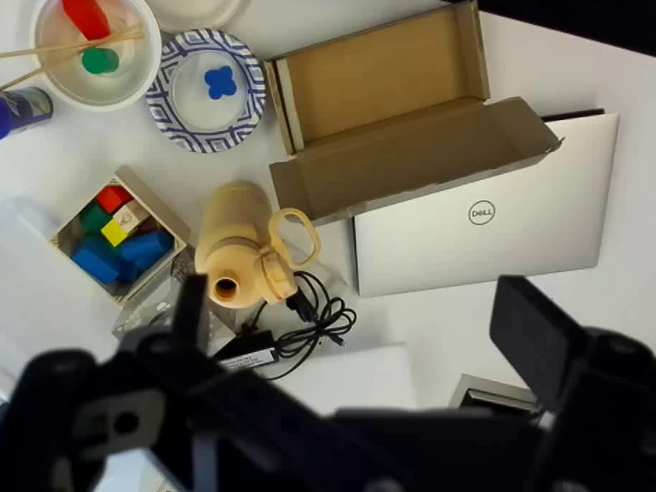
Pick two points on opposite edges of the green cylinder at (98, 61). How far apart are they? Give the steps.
Physical size ≈ 4.5 cm
Opposite edges: (81, 61), (119, 61)
Size in the image = 119 - 81 = 38 px
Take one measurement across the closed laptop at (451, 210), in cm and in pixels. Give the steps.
Physical size ≈ 34.9 cm
Opposite edges: (354, 223), (609, 189)
Size in the image = √((609 - 354)² + (223 - 189)²) = 257 px
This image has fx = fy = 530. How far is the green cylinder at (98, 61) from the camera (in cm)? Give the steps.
Depth = focal length × physical size / size in the image = 530 × 4.5 / 38 = 62.8 cm
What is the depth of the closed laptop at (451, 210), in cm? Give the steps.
Depth = focal length × physical size / size in the image = 530 × 34.9 / 257 = 72.0 cm
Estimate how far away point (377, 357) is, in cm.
79.5
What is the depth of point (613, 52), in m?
0.680
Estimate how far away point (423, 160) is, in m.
0.605
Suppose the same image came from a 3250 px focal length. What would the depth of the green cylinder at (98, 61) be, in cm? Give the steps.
Depth = focal length × physical size / size in the image = 3250 × 4.5 / 38 = 384.9 cm
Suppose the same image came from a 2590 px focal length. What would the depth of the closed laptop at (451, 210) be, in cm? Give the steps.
Depth = focal length × physical size / size in the image = 2590 × 34.9 / 257 = 351.7 cm
